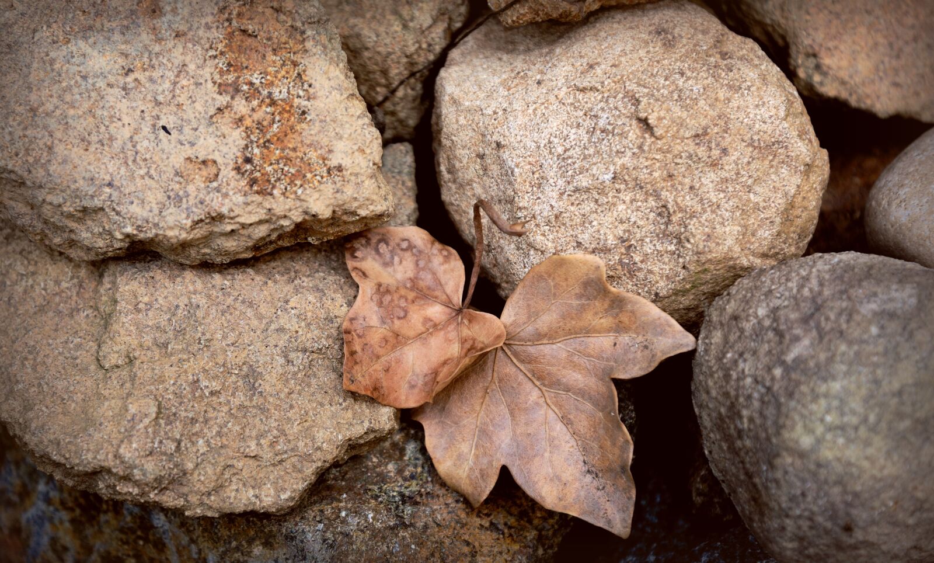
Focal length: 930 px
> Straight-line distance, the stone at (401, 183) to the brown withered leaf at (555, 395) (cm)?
8.1 cm
